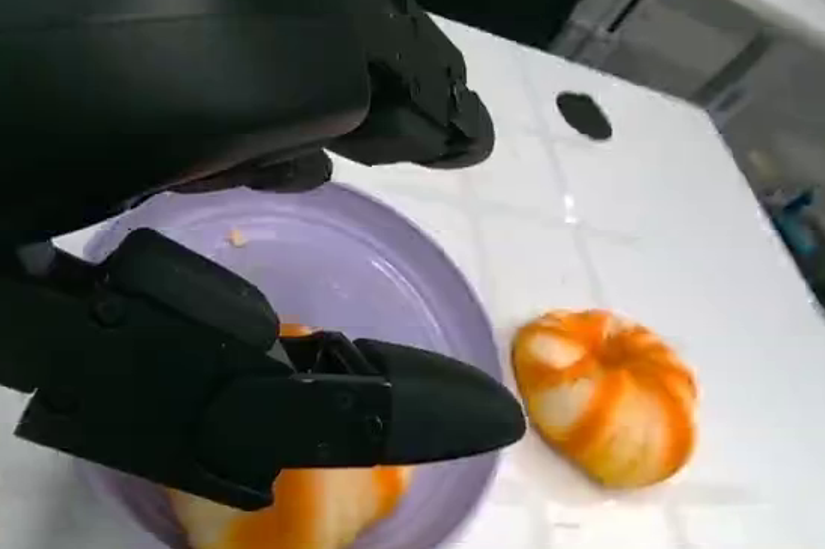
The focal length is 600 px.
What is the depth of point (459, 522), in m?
0.238
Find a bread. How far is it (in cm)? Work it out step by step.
Position in the image: (291, 521)
Edges: (180, 527), (379, 521)
Span in pixels = √((379 - 180)² + (527 - 521)²) = 199 px
Physical span ≈ 7.2 cm
Distance = focal length × physical span / span in pixels = 600 × 7.2 / 199 = 21.7 cm
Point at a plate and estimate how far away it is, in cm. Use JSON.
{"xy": [374, 262], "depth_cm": 32.2}
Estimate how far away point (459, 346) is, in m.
0.307
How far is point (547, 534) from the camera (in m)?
0.280
